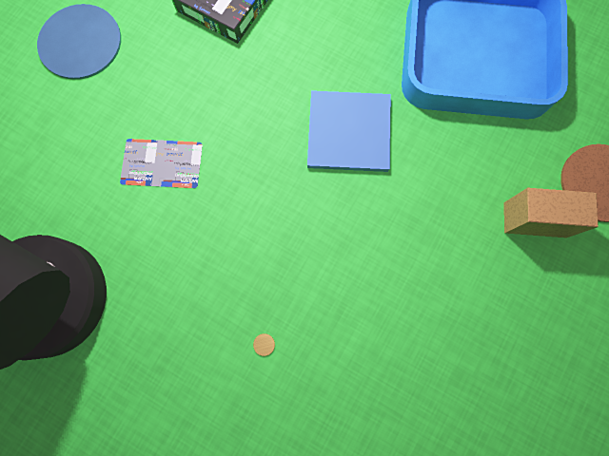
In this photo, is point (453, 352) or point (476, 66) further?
point (476, 66)

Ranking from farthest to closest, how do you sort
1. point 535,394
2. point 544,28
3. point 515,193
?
point 544,28 → point 515,193 → point 535,394

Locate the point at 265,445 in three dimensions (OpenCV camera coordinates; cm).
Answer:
(-3.7, 21.1, 43.8)

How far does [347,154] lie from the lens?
0.49 metres

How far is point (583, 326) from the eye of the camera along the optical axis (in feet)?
1.50

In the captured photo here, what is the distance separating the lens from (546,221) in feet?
1.39

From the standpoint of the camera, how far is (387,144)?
1.617 ft

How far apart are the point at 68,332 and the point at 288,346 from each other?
0.21 metres

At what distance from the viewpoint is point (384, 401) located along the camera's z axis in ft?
1.46

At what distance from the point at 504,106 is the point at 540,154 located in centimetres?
6.8

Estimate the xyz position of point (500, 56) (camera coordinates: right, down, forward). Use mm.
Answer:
(227, -198, 520)

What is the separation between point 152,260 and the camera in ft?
1.57

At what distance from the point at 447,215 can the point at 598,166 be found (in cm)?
17.3

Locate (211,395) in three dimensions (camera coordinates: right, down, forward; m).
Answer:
(-0.092, 0.167, 0.448)

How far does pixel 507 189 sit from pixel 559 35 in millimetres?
180

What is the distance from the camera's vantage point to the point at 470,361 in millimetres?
452

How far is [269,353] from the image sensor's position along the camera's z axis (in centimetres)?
45.4

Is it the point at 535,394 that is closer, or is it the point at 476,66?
the point at 535,394

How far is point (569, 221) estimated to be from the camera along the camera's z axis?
0.42m

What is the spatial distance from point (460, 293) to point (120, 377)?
0.36 m

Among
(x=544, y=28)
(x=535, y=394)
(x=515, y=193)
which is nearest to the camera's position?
(x=535, y=394)

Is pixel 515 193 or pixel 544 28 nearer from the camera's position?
pixel 515 193

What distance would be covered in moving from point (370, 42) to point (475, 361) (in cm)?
37.3
